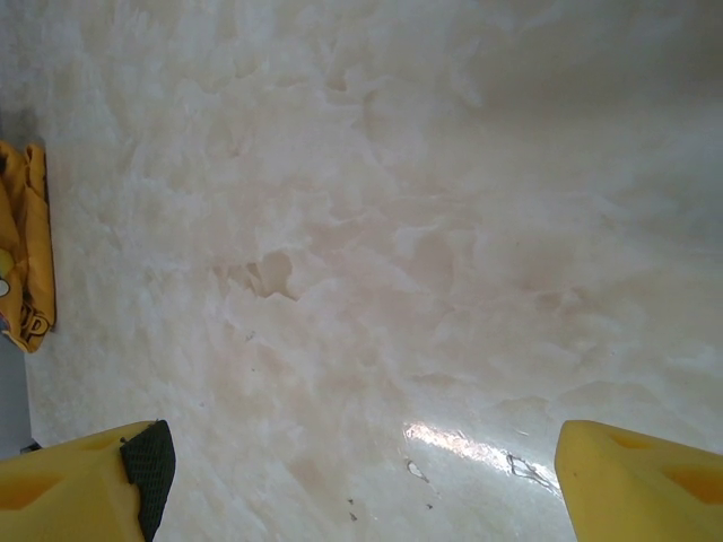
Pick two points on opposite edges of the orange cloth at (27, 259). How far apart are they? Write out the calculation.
Physical span: about 22.2 cm
Edge pixels: (27, 147), (27, 351)
Span in pixels = 351 - 147 = 204 px
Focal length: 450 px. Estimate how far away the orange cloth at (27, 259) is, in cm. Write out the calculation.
Depth = focal length * physical span / span in pixels = 450 * 22.2 / 204 = 49.0 cm
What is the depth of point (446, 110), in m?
0.177
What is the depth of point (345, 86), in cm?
20.8
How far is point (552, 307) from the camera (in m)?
0.160
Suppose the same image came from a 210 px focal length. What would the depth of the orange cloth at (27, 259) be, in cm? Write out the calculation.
Depth = focal length * physical span / span in pixels = 210 * 22.2 / 204 = 22.9 cm
